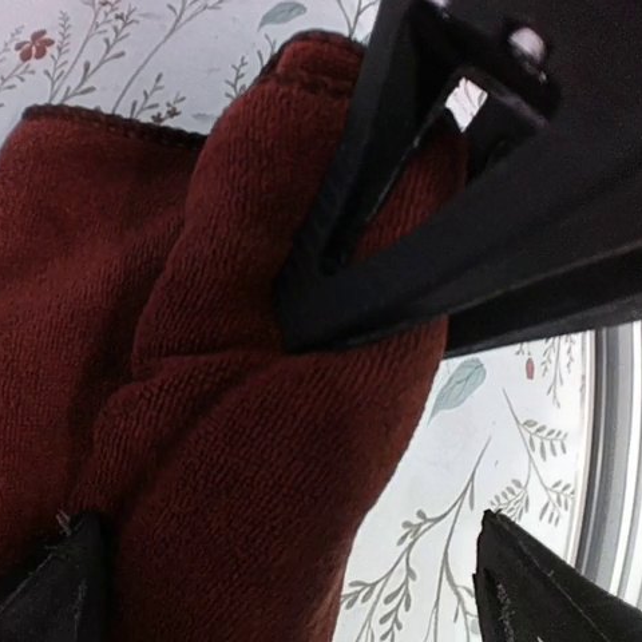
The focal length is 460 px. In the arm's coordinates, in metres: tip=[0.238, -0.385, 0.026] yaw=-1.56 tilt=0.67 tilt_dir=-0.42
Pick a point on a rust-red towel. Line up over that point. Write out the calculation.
Rust-red towel: pixel (62, 384)
Spot straight below the gripper: (290, 544)
Gap right in the image ≈ -0.052 m
Gap up in the image ≈ 0.036 m
Image right, in the arm's axes = (cos(yaw), sin(yaw)) = (cos(-1.56), sin(-1.56)) = (0.011, -1.000)
Image up, in the arm's axes = (-sin(yaw), cos(yaw)) = (1.000, 0.011)
Move = gap right × image right + gap up × image up = -0.052 × (0.011, -1.000) + 0.036 × (1.000, 0.011) = (0.035, 0.052) m
Target = tip + move = (0.238, -0.385) + (0.035, 0.052) = (0.273, -0.333) m
Distance to move = √(0.035² + 0.052²) = 0.063 m
Already lined up (within 0.02 m)? 0.063 ≥ 0.02, so no
